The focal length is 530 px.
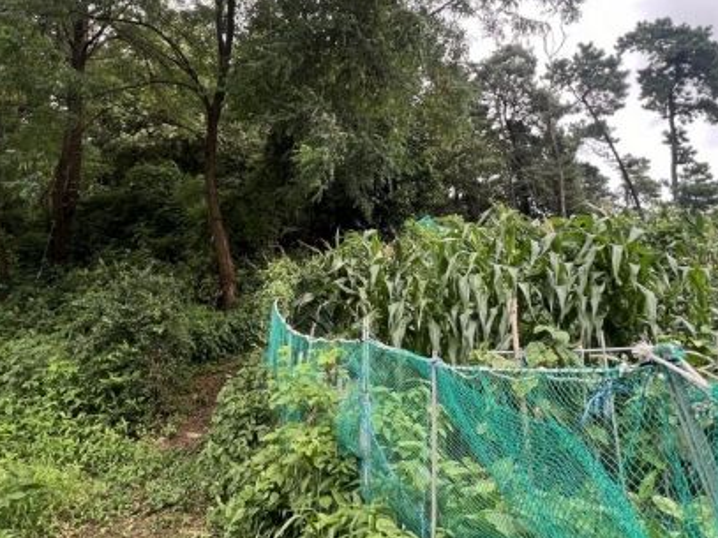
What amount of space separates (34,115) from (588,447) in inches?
323

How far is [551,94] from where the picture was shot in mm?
19465

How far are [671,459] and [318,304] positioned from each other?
154 inches

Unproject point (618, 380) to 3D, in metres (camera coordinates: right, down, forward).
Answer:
(0.73, 0.30, 1.56)

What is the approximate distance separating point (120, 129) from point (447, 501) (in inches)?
380

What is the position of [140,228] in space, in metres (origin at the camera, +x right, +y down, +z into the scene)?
(-4.34, -0.84, 10.19)

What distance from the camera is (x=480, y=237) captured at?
4112 millimetres

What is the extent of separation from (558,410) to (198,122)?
29.9 ft

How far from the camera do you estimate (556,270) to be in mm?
3402

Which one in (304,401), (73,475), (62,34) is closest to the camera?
(304,401)

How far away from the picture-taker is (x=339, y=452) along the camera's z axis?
2.83 metres

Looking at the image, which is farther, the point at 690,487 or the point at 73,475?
the point at 73,475

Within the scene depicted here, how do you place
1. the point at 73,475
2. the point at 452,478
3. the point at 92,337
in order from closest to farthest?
the point at 452,478 < the point at 73,475 < the point at 92,337

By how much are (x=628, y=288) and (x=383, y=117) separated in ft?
17.2

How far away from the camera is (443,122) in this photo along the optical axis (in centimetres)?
974

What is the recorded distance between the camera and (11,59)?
19.8 feet

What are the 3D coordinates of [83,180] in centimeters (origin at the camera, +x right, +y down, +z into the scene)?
(-550, -179, 1014)

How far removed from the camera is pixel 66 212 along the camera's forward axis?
29.7 feet

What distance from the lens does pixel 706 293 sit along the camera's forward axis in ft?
11.6

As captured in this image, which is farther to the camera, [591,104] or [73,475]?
[591,104]

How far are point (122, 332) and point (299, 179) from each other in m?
4.25

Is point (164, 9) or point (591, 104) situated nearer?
point (164, 9)

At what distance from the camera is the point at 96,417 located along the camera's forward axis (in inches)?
187
